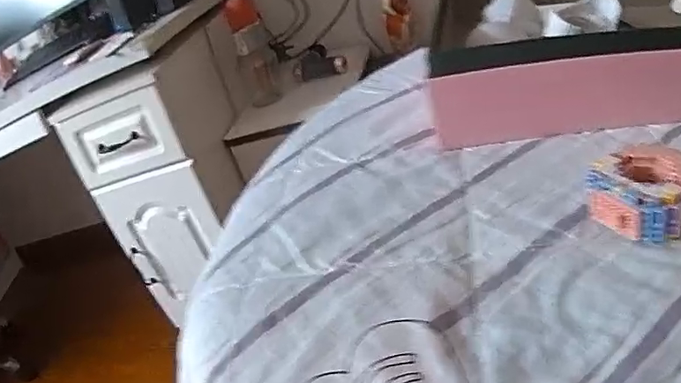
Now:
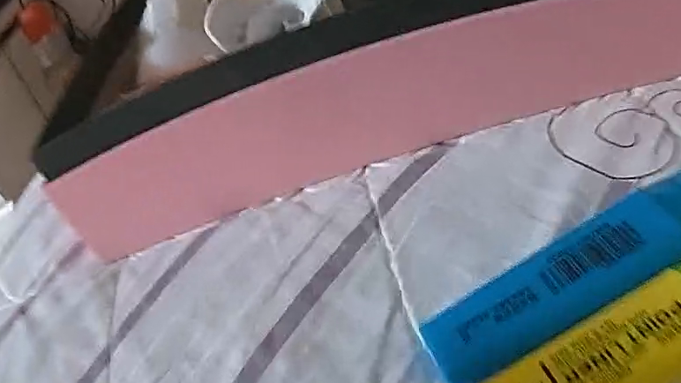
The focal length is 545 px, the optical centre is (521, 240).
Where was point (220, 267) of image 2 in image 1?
[555, 156]
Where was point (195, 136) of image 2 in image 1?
[555, 75]
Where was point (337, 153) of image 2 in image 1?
[633, 111]
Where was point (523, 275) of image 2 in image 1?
out of view
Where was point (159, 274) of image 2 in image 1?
[503, 155]
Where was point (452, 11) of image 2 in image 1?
out of view
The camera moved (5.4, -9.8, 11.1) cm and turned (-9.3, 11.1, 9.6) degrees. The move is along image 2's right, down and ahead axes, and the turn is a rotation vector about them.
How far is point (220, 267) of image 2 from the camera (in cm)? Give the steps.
In image 1: (555, 156)
Lens distortion: too large to triangulate
Depth by eye ~ 16.4 cm
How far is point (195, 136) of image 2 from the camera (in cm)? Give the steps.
In image 1: (555, 75)
Lens distortion: too large to triangulate
Depth by eye ~ 15.5 cm
